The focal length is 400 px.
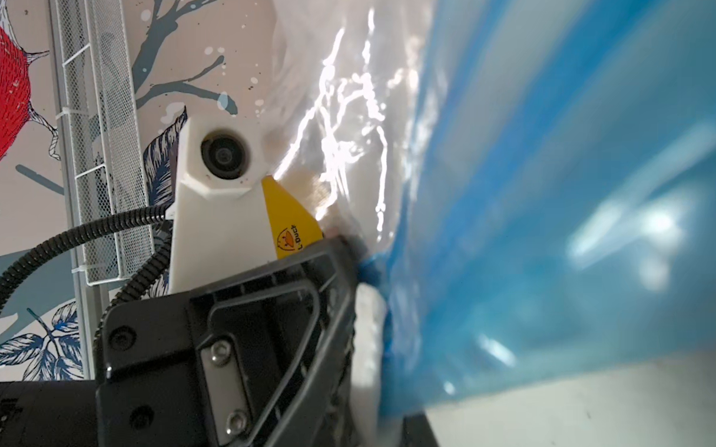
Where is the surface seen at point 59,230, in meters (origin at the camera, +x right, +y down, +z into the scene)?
(-0.458, 0.008, 0.628)

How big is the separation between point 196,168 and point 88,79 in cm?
57.1

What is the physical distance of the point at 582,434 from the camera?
0.400ft

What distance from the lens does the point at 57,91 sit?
0.583 meters

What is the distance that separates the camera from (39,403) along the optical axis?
0.491 feet

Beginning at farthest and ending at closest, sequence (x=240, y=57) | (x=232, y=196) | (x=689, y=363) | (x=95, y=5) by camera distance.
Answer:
(x=240, y=57) → (x=95, y=5) → (x=232, y=196) → (x=689, y=363)

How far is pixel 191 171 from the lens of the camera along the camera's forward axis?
6.27 inches

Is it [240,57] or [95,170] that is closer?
[95,170]

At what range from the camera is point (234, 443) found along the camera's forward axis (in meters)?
0.119

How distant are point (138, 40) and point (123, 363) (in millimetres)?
695

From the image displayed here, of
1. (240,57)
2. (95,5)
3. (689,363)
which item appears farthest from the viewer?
(240,57)

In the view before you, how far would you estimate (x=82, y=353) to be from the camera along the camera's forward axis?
1.955ft

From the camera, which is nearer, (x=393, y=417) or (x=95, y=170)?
(x=393, y=417)

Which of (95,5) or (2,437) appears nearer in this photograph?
(2,437)

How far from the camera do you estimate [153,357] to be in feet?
0.431

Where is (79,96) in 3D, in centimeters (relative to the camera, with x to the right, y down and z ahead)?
(-41.0, -17.7, 58.7)

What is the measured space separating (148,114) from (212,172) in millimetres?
595

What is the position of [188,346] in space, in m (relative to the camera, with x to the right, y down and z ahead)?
(-0.056, 0.037, 0.137)

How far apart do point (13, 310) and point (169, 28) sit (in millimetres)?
472

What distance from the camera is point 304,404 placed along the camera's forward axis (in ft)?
0.345

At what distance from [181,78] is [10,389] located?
2.028ft

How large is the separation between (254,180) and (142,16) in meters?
0.674

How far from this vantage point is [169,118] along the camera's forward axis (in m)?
0.664
